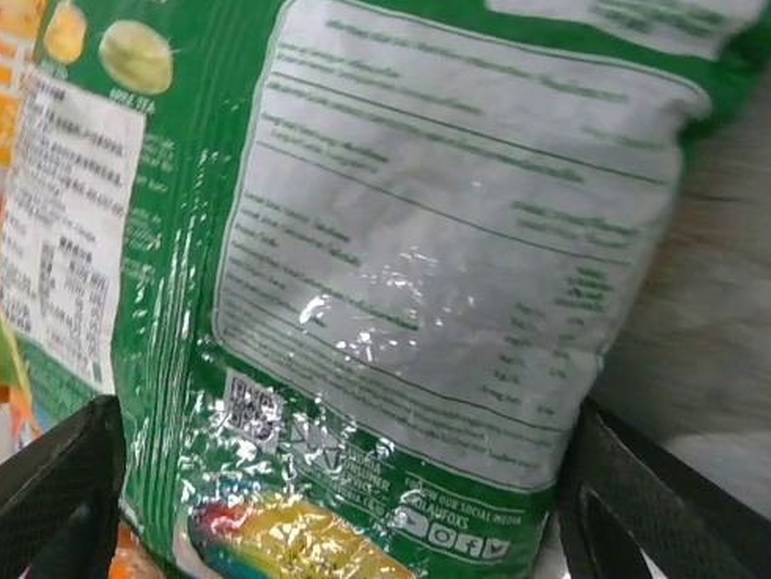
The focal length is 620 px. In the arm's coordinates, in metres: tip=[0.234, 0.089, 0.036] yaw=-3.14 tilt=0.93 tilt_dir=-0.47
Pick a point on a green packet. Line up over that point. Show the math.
Green packet: at (413, 217)
Spot straight below the gripper: (338, 427)
Offset right in the picture ≈ 0.017 m
Offset up in the picture ≈ 0.034 m
Picture right, in the arm's axes = (cos(yaw), sin(yaw)) = (cos(-3.14), sin(-3.14)) = (-1.000, -0.002)
Picture up, in the arm's axes = (-sin(yaw), cos(yaw)) = (0.002, -1.000)
Move = offset right × picture right + offset up × picture up = 0.017 × (-1.000, -0.002) + 0.034 × (0.002, -1.000) = (-0.017, -0.034) m
New position = tip + move = (0.234, 0.089) + (-0.017, -0.034) = (0.217, 0.055) m
Length of the move = √((-0.017)² + (-0.034)²) = 0.038 m
Lined up already (within 0.02 m)? 0.038 ≥ 0.02, so no
